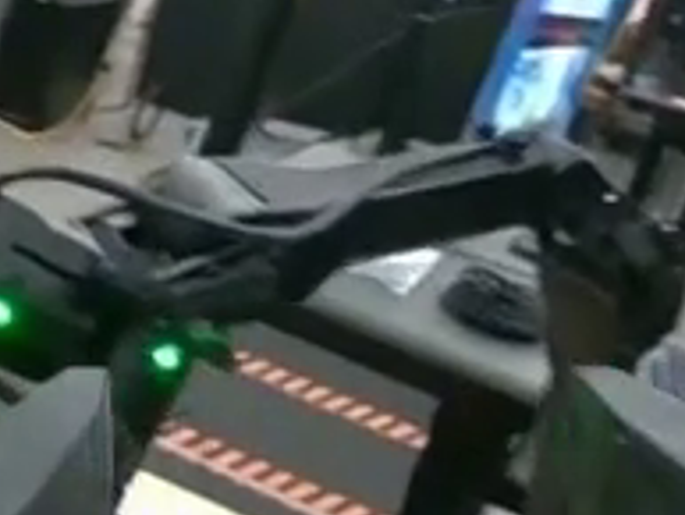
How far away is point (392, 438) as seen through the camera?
318.8cm

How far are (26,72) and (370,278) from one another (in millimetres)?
3915

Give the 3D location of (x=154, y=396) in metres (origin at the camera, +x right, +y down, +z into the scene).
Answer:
(-0.085, 0.061, 0.509)

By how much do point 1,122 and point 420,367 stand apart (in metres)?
4.061

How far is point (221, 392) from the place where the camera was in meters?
3.099

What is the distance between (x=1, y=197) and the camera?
1.526ft

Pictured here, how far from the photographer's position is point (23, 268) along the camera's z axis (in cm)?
46.9

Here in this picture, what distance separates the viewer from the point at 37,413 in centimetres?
9.2

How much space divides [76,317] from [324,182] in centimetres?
14.0

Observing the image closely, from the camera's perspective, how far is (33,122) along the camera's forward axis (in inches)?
193.48

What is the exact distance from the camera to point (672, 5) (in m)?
4.109

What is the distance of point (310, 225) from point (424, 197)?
67 mm

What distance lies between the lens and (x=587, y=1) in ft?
4.580

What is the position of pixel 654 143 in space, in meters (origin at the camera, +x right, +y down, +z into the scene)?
(0.999, -0.372, 3.822)

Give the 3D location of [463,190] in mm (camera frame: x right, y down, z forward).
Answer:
(57, -34, 573)

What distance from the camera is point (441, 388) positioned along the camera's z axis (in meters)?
1.138
